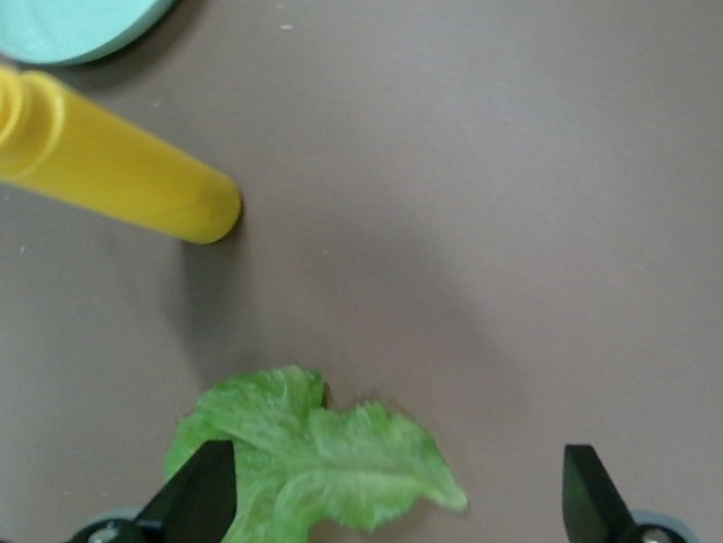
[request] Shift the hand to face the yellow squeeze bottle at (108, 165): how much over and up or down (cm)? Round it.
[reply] left by 14 centimeters; up by 9 centimeters
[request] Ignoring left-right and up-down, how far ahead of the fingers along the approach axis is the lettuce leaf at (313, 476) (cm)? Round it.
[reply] 12 centimeters
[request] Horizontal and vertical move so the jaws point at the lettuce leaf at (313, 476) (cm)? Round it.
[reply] left by 5 centimeters; down by 7 centimeters
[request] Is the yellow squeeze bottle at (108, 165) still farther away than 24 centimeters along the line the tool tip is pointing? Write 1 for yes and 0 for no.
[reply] 0
